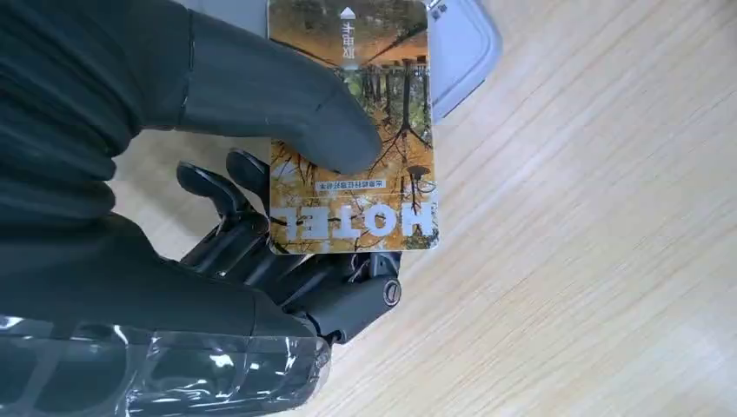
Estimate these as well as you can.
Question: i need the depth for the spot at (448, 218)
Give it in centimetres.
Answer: 21.4

